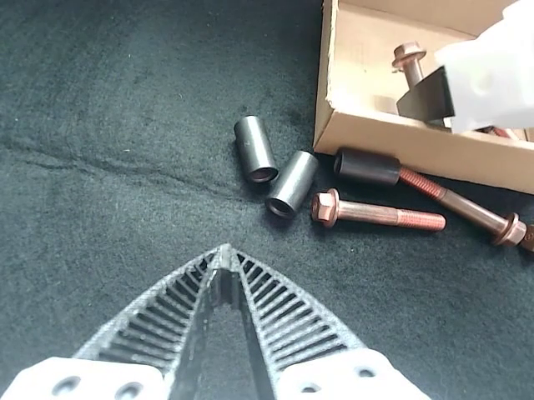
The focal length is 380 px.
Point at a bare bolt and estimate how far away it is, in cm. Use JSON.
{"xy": [377, 213], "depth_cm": 18.9}
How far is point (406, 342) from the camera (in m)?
0.172
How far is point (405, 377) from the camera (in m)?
0.165
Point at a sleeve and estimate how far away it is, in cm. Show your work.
Pixel: (367, 167)
Edges: (334, 161), (399, 173)
Size in pixels = √((399 − 334)² + (173 − 161)²) = 66 px
Real size ≈ 3.4 cm
Distance from the camera = focal length × real size ÷ size in pixels = 380 × 3.4 ÷ 66 = 19.6 cm
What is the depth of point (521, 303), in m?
0.191
